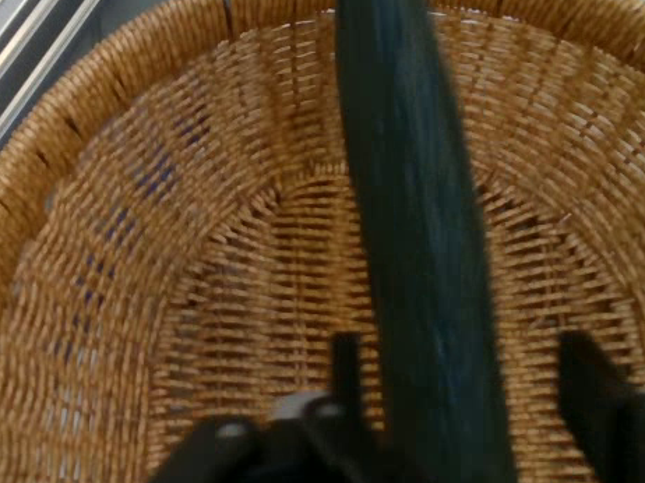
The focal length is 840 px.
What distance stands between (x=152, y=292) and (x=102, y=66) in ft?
0.268

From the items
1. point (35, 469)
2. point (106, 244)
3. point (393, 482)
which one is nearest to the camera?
point (393, 482)

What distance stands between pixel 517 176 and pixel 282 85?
96 mm

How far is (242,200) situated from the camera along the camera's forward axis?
325mm

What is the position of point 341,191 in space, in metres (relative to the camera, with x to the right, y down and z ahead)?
(0.007, -0.020, 0.333)

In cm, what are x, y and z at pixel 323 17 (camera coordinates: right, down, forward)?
(0.0, -8.2, 30.8)

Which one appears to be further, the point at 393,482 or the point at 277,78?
the point at 277,78

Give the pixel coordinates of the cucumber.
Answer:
(409, 175)

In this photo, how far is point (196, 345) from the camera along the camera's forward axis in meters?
0.305

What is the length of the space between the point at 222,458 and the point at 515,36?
226mm

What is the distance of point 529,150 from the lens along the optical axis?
0.324 metres

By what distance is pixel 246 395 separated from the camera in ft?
0.976

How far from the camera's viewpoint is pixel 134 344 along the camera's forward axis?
29.4cm

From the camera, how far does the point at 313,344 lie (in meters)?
0.306

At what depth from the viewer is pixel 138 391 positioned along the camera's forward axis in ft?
0.954

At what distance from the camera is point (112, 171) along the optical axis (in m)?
0.286

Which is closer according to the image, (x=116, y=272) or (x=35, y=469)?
(x=35, y=469)

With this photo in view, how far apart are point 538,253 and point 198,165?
5.13 inches
